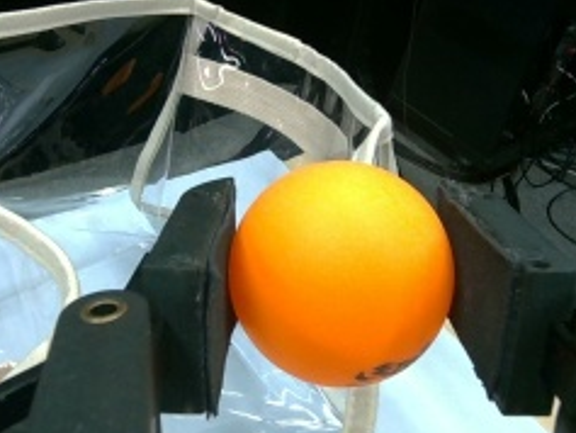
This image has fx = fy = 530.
Answer this for the image: the spot at pixel (431, 81) closer to the camera than the spot at pixel (13, 276)? (Y/N)
N
Estimate the camera's range to the orange ball at pixel (339, 271).
8.1 centimeters
Estimate depth: the spot at pixel (69, 249).
39.9 centimeters
distance camera the spot at pixel (86, 426)
5.0 centimeters
Distance from camera: which is greater, the spot at pixel (368, 366) or the spot at pixel (120, 8)?
The spot at pixel (120, 8)
the depth at the spot at pixel (117, 334)?
6.3 centimeters
